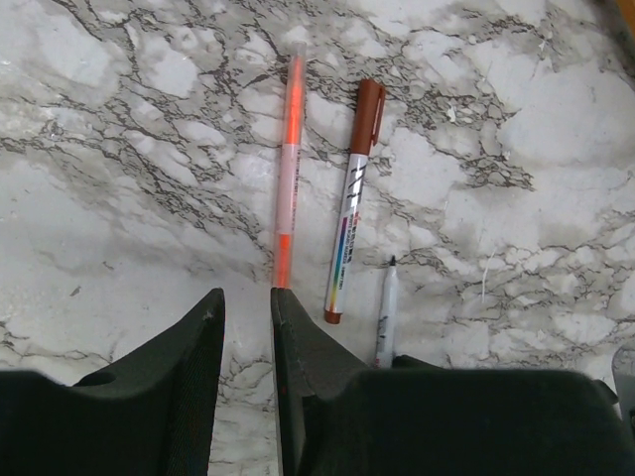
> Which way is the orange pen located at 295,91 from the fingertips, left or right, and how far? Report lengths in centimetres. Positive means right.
+2.2
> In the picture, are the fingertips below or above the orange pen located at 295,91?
Below
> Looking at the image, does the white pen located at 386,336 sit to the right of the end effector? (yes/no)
Yes
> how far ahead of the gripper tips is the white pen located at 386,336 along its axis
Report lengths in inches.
2.0
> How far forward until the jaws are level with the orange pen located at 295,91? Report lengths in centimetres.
12.1
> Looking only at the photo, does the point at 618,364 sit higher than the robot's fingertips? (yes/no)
No
